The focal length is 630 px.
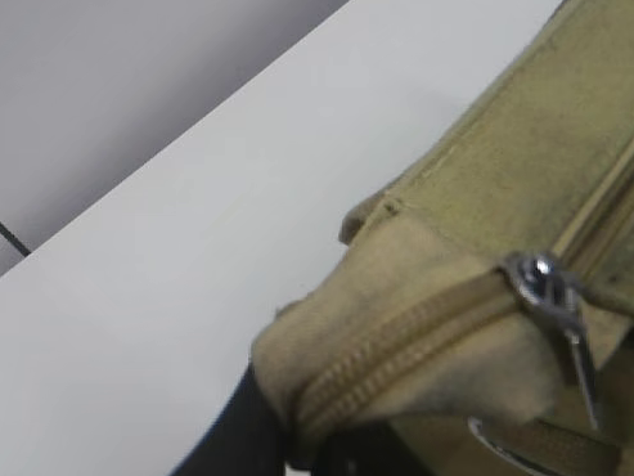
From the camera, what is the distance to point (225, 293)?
39.9 cm

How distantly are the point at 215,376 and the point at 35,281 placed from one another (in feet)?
0.545

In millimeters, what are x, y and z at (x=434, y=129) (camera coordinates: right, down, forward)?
(82, -77, 448)

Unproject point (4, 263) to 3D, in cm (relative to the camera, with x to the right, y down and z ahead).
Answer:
(-24.2, 1.9, 48.2)

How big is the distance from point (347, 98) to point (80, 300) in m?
0.246

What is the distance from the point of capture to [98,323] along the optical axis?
15.95 inches

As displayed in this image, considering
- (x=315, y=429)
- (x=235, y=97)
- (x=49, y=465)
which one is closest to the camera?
(x=315, y=429)

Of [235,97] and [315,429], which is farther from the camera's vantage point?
[235,97]

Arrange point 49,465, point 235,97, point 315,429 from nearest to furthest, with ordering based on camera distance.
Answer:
point 315,429
point 49,465
point 235,97

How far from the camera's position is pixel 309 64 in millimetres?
521

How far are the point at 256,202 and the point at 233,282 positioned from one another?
66 millimetres

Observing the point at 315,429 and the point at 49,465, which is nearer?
the point at 315,429

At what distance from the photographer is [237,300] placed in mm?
394

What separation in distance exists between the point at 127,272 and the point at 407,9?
31.9 centimetres

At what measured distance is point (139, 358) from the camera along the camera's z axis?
1.253 feet

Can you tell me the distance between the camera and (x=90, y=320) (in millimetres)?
408

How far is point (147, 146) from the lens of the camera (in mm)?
539

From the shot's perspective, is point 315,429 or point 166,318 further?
point 166,318

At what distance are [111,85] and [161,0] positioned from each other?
7.7 centimetres

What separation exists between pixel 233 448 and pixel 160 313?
1.083 ft

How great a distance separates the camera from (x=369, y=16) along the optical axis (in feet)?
1.787

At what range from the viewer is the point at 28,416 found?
374mm

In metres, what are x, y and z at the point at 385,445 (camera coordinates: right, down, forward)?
(0.009, 0.028, 0.085)
